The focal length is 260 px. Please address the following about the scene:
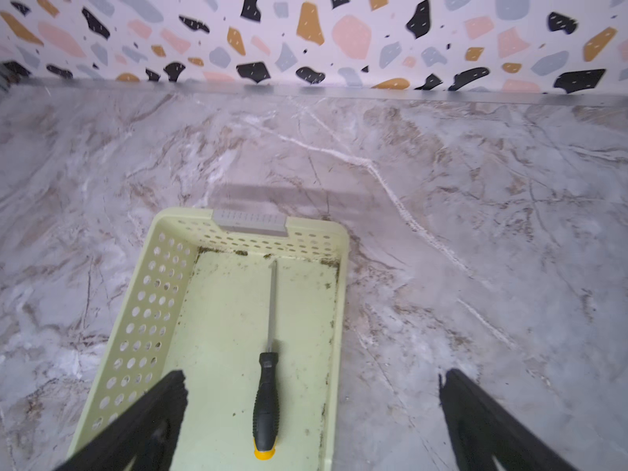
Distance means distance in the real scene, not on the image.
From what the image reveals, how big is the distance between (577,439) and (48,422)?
0.550 m

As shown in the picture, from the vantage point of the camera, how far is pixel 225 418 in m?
0.282

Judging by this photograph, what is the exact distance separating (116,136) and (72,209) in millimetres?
128

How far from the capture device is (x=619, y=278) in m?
0.291

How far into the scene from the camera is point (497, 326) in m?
0.288

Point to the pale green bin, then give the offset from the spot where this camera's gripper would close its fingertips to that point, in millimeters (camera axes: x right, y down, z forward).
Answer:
(148,309), offset (-173, 24, 184)

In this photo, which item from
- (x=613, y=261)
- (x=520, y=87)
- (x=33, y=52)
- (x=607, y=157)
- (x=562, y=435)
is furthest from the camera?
(x=33, y=52)

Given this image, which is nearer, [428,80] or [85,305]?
[85,305]

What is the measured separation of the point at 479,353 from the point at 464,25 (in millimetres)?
380

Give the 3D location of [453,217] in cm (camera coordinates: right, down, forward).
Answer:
(17.7, -2.1, 33.3)

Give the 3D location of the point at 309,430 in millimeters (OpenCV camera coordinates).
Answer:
(-5, 186, 272)

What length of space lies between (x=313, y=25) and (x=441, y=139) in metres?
0.237

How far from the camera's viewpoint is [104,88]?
0.479m

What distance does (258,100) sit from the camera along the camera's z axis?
0.432 metres

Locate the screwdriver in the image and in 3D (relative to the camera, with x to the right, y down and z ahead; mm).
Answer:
[268, 392], at (-46, 149, 270)

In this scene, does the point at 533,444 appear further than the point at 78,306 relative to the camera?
No

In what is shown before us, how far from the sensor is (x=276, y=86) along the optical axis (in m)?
0.462

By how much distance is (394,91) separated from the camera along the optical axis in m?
0.425

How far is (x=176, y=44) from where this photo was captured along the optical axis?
16.90 inches
